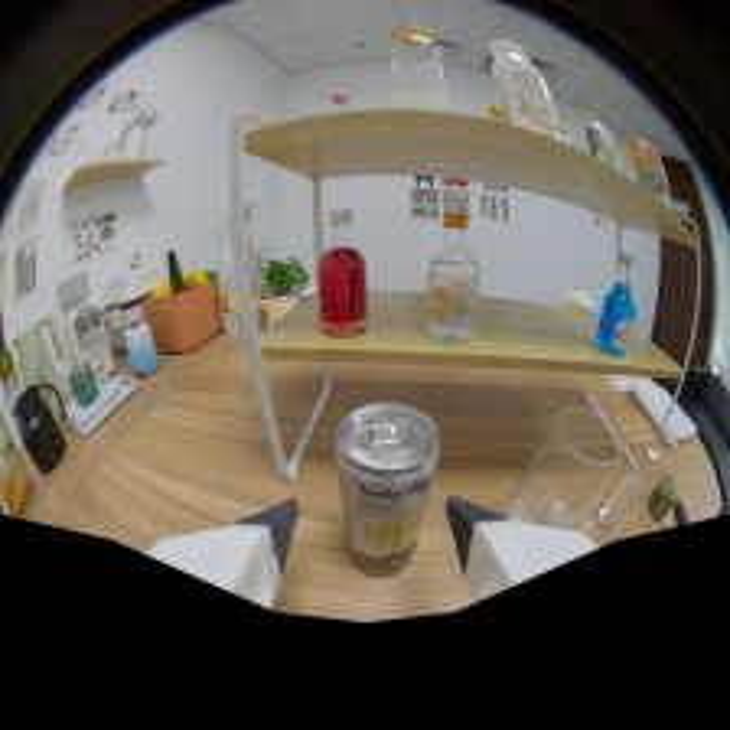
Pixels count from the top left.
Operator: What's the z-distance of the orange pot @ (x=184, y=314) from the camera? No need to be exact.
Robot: around 558mm
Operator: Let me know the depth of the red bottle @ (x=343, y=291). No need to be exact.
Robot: around 209mm
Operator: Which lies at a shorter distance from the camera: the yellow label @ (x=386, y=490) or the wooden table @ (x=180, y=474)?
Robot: the yellow label
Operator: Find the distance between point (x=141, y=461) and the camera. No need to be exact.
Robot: around 284mm
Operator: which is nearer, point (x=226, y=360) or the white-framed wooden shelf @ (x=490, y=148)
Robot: the white-framed wooden shelf @ (x=490, y=148)
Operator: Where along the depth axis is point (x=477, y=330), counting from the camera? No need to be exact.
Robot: around 237mm
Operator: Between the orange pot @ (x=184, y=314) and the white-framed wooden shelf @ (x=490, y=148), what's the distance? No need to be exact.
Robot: around 659mm
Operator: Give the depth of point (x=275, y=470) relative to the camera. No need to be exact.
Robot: around 299mm
